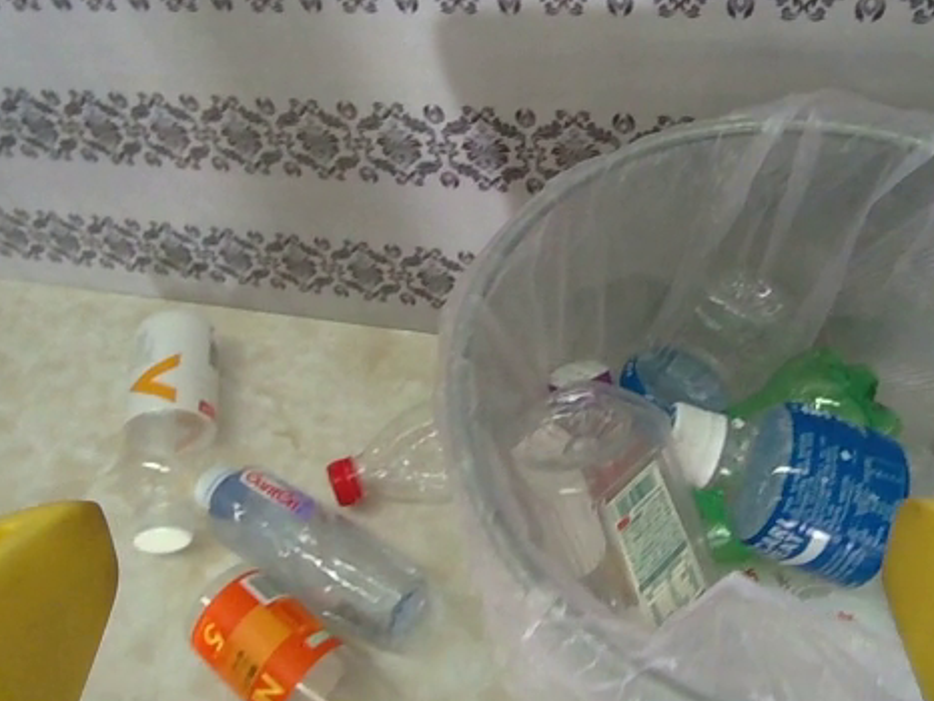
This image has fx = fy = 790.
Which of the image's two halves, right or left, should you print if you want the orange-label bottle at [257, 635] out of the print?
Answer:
right
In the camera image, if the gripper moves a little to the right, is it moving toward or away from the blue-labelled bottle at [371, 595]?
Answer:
away from
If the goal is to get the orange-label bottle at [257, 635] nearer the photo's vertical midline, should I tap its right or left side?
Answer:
left
